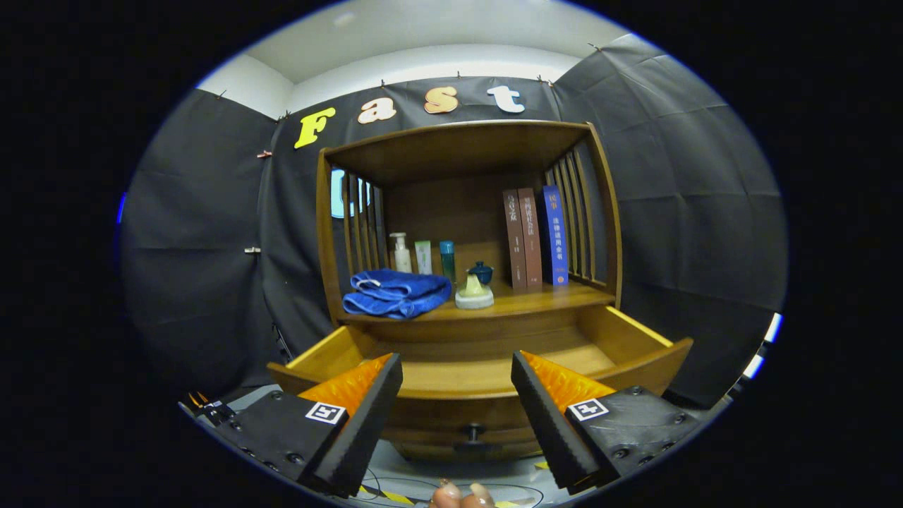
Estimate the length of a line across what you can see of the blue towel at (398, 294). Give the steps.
True span ≈ 18.0 cm
Endpoints: (357, 290), (446, 300)
Apparent span = √((446 − 357)² + (300 − 290)²) = 90 px
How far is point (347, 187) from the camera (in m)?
0.454
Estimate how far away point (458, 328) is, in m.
0.478
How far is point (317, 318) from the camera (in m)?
1.087
